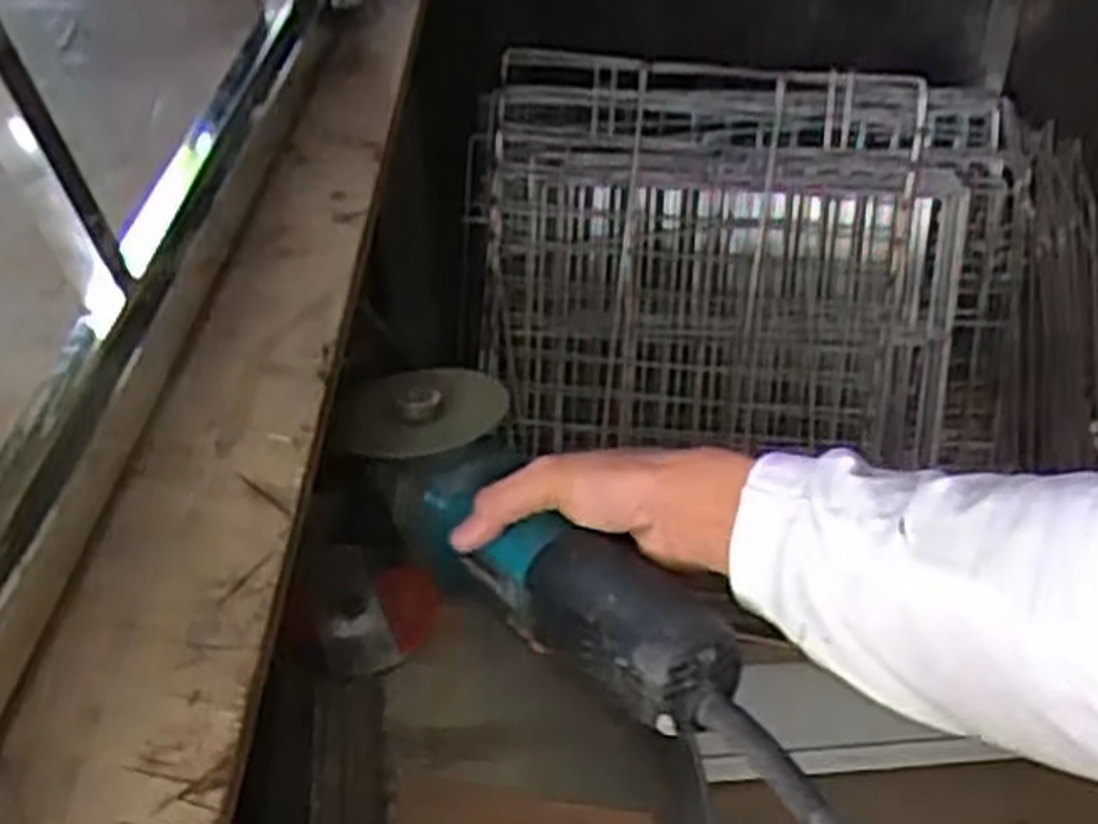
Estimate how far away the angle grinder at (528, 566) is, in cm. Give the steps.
Opposite edges: (369, 379), (694, 722)
Physical size ≈ 24.4 cm
Size in pixels = √((694 - 369)² + (722 - 379)²) = 473 px
Focal length ≈ 1200 px
Distance = focal length · physical size / size in pixels = 1200 · 24.4 / 473 = 61.9 cm
